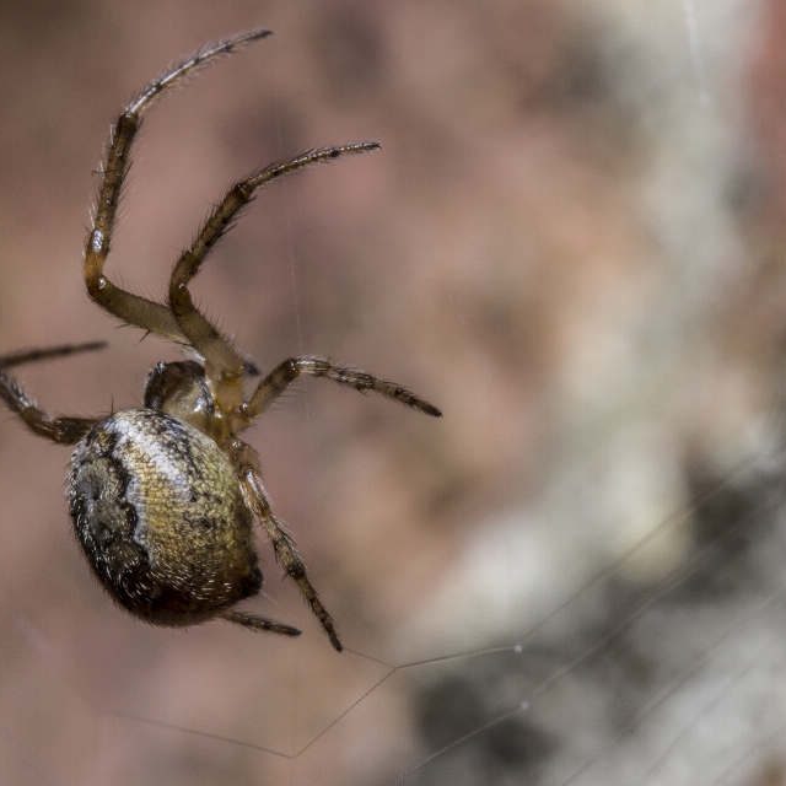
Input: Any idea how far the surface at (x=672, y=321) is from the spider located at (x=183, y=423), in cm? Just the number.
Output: 1.8
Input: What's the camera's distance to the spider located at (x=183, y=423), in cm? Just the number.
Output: 3.8
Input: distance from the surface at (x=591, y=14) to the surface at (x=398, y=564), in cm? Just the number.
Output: 2.0
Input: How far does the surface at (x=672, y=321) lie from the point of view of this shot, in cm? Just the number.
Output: 4.6
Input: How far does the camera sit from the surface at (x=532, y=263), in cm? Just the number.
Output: 4.6
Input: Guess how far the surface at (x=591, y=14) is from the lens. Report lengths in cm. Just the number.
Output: 4.6
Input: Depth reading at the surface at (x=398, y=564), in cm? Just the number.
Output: 4.6
